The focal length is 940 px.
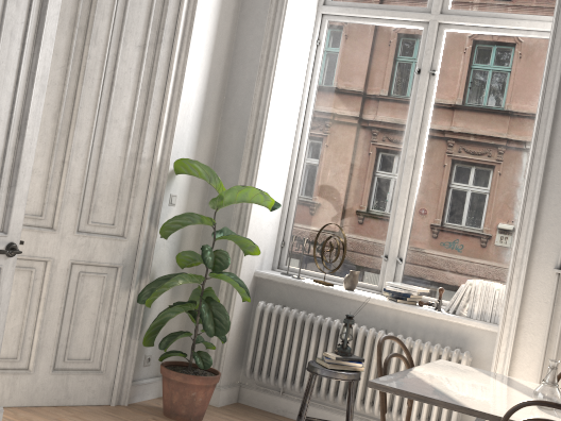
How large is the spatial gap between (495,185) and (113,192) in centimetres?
249

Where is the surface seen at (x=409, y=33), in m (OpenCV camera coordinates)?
(0.90, -1.23, 6.54)

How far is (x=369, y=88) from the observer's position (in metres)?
6.65

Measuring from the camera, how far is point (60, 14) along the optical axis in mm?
5445

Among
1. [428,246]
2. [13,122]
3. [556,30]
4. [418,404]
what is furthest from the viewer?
[428,246]

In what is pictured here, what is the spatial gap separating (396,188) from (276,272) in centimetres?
105

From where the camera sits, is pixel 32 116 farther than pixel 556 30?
No

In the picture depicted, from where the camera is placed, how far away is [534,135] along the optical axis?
18.4 ft

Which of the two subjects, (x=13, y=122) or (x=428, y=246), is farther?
(x=428, y=246)

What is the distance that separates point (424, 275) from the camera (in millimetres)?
6404

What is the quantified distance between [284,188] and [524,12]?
6.72 feet

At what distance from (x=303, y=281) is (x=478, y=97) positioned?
171 centimetres

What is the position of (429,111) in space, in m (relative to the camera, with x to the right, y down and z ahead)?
(1.02, -0.68, 6.43)

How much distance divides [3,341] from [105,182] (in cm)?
112

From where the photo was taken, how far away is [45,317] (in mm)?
5631

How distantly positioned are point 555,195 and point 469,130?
0.95 m

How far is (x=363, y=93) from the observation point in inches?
263

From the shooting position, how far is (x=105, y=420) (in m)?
5.66

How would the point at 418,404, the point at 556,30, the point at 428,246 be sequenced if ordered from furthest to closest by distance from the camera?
the point at 428,246 > the point at 418,404 > the point at 556,30

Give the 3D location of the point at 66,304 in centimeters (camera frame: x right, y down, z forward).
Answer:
(-130, 57, 573)

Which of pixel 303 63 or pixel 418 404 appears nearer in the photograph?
pixel 418 404

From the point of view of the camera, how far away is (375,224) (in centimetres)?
658

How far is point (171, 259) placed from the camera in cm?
633
